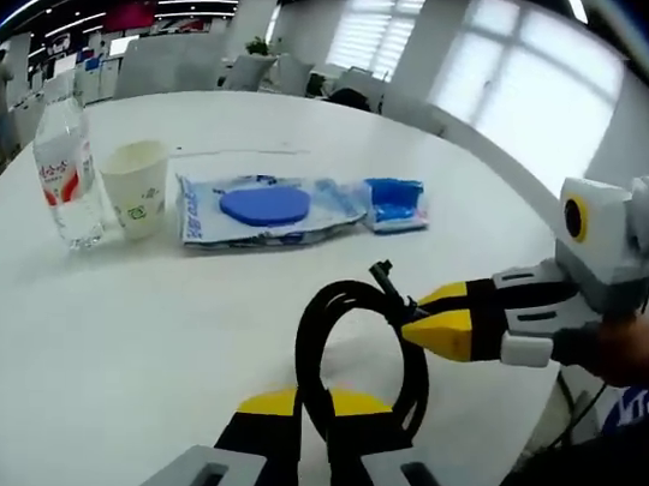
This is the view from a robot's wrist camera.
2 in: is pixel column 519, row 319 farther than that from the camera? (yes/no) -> yes
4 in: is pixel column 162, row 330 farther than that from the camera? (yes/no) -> yes
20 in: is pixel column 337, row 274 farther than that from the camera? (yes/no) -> no
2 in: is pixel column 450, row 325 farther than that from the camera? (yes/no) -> yes
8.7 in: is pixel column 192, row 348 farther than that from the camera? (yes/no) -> no
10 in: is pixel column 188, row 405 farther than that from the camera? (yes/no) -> no
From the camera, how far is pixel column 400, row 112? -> ~89.5 in
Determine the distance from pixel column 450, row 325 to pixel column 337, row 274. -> ~5.8 in
